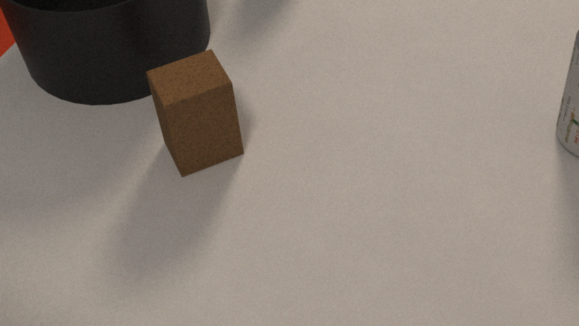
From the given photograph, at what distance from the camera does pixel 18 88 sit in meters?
0.868

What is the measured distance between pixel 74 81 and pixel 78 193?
117 millimetres

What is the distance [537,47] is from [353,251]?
30.4 cm

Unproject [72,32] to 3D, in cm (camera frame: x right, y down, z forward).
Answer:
(-19.3, -11.7, 77.2)

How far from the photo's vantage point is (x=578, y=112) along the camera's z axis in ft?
2.361

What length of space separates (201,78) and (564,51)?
14.34 inches

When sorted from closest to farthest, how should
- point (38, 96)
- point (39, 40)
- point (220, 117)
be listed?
point (220, 117)
point (39, 40)
point (38, 96)

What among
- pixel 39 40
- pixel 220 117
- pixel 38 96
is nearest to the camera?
pixel 220 117

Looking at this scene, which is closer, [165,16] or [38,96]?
[165,16]

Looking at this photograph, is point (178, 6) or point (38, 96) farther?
point (38, 96)

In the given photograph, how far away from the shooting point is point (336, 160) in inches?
30.44

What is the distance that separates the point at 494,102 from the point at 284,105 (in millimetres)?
196

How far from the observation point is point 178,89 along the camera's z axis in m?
0.718

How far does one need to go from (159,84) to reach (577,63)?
0.342 m

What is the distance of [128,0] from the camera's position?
761mm

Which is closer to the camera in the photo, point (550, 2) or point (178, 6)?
point (178, 6)

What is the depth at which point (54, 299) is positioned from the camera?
698 mm

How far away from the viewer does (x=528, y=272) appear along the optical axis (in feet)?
2.234

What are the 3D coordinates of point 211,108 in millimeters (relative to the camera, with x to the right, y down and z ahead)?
(-66, -46, 730)

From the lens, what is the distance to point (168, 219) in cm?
74.3

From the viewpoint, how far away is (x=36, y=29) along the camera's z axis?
0.782 m

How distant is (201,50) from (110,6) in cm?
13.7

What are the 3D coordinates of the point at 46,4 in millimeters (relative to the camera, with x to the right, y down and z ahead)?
(-261, -170, 931)
